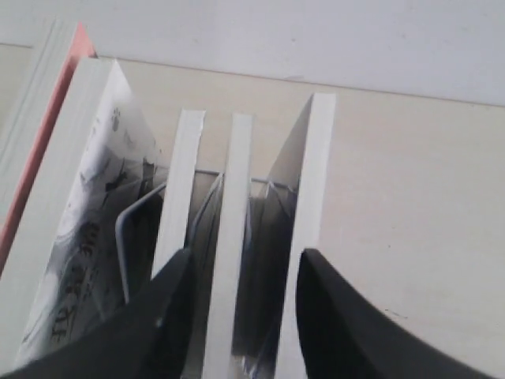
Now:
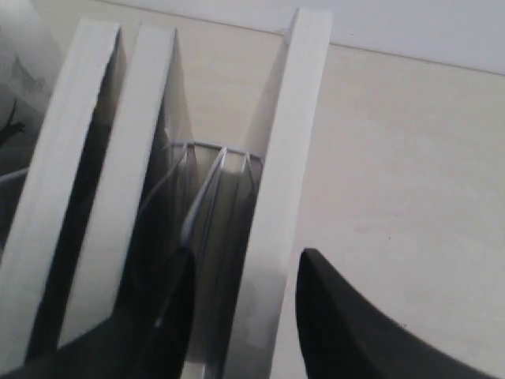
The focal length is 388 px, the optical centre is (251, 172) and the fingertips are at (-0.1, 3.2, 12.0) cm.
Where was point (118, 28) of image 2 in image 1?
[204, 112]
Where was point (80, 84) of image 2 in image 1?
[186, 150]
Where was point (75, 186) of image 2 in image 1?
[188, 220]
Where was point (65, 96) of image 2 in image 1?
[178, 158]
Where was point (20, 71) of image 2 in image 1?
[126, 137]
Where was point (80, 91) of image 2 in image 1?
[187, 155]
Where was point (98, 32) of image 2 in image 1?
[193, 117]
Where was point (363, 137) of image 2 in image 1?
[367, 164]
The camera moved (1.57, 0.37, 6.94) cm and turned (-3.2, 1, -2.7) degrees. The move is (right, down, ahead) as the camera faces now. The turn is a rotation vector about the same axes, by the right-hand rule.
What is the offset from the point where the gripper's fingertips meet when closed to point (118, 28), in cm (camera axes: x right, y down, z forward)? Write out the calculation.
Same point in image 1: (204, 112)
Lens distortion: small
Corrected for the turn = (204, 112) rotated by (3.2, -1, 2.7) degrees = (200, 87)
Parallax in x = 200 - 118 = 82 px
Pixels from centre = 200 - 251 = -51 px
Depth = (focal length * move right - pixels from centre * move ahead) / parallax = (388 * 1.57 - (-51) * 6.94) / 82 = (609.16 - (-353.94)) / 82 = 963.1 / 82 = 11.7 cm
Right of the camera = (x - centre x) * depth / focal length = (118 - 251) * 11.7 / 388 = -4.0 cm
Down from the camera = (y - centre y) * depth / focal length = (28 - 172) * 11.7 / 388 = -4.3 cm
From the fingertips = (right, down, depth) - fingertips = (-4.0, -4.3, 11.7) - (-0.1, 3.2, 12.0) = (-3.9, -7.5, -0.3) cm
Would the fingertips close on that exact spot? no
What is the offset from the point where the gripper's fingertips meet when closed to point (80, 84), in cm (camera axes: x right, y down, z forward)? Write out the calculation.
Same point in image 1: (186, 150)
Lens distortion: small
Corrected for the turn = (186, 150) rotated by (3.2, -1, 2.7) degrees = (180, 125)
Parallax in x = 180 - 80 = 100 px
Pixels from centre = 180 - 251 = -71 px
Depth = (focal length * move right - pixels from centre * move ahead) / parallax = (388 * 1.57 - (-71) * 6.94) / 100 = (609.16 - (-492.74)) / 100 = 1101.9 / 100 = 11.0 cm
Right of the camera = (x - centre x) * depth / focal length = (80 - 251) * 11.0 / 388 = -4.8 cm
Down from the camera = (y - centre y) * depth / focal length = (84 - 172) * 11.0 / 388 = -2.5 cm
From the fingertips = (right, down, depth) - fingertips = (-4.8, -2.5, 11.0) - (-0.1, 3.2, 12.0) = (-4.7, -5.7, -1.0) cm
Would the fingertips close on that exact spot? no
